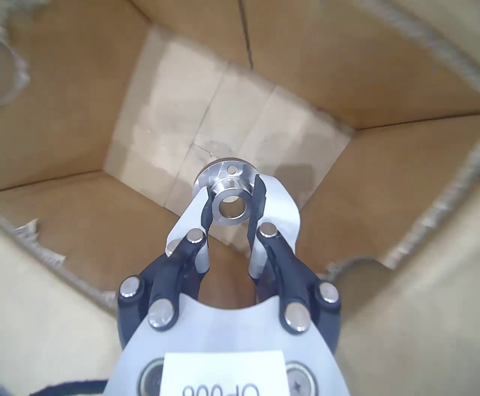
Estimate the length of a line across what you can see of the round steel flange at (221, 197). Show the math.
Actual size ~ 4.7 cm
Opposite edges: (216, 222), (230, 157)
Size in the image = sqrt((230 - 216)**2 + (222 - 157)**2) = 66 px
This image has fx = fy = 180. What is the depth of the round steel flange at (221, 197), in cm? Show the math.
Distance from the camera = focal length * actual size / size in the image = 180 * 4.7 / 66 = 12.8 cm
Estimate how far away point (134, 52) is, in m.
0.217
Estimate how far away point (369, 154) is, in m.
0.151
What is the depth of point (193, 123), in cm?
24.0
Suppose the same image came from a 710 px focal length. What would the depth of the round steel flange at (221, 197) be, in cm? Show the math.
Distance from the camera = focal length * actual size / size in the image = 710 * 4.7 / 66 = 50.6 cm
